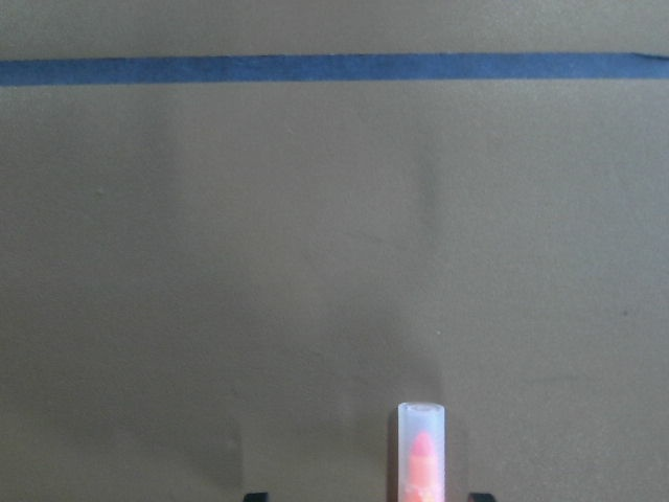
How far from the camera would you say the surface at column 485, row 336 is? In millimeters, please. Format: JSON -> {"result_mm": 175}
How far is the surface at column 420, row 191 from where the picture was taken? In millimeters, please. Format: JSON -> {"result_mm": 179}
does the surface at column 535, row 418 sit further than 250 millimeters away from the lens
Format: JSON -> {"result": false}
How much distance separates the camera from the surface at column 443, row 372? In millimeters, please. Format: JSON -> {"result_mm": 174}
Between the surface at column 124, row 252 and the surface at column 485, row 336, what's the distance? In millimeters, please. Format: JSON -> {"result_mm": 135}
